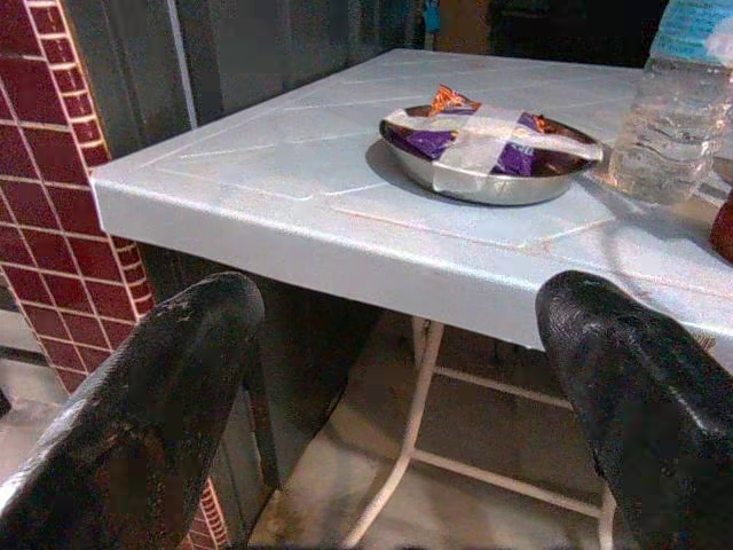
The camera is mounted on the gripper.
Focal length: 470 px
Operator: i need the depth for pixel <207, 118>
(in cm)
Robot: 46.9 cm
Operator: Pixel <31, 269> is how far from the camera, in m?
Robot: 0.448 m
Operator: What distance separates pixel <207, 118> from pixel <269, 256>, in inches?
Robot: 9.7 in
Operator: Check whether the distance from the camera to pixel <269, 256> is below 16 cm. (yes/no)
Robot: no
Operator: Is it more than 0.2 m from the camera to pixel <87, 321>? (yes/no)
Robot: yes
